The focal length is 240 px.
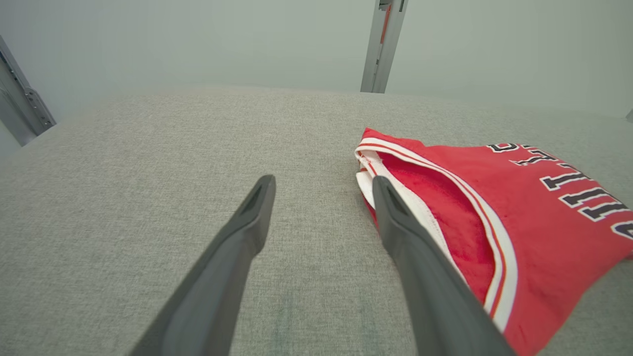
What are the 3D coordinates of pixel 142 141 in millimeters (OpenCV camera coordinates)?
(-196, -30, 259)

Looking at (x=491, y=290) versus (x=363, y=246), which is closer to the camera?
(x=491, y=290)

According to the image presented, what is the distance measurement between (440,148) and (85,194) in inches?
12.82

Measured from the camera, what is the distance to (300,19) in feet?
1.934

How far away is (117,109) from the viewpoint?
0.322 meters

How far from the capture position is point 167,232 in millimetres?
176

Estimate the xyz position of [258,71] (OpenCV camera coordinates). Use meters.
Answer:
(-0.169, -0.267, 0.660)

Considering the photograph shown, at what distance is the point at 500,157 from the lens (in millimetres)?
230

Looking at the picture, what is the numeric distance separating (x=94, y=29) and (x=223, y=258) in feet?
2.686

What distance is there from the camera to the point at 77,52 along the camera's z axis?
23.28 inches

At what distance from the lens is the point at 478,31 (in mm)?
625

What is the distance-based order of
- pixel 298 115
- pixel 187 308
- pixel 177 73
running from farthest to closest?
pixel 177 73
pixel 298 115
pixel 187 308

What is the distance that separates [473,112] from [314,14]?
1.442 feet

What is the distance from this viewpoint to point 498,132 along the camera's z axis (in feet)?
1.061

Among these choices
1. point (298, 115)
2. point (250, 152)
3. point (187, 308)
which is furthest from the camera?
point (298, 115)

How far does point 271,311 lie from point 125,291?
9.4 centimetres

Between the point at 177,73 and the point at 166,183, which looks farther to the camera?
the point at 177,73

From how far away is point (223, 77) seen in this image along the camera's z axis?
66.4 cm

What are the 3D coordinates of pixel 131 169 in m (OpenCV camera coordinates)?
(-0.180, 0.001, 0.223)

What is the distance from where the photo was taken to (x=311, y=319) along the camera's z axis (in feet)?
0.473

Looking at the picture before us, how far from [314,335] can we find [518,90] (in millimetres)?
918

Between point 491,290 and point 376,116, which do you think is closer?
point 491,290

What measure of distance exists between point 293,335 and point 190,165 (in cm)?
17.5
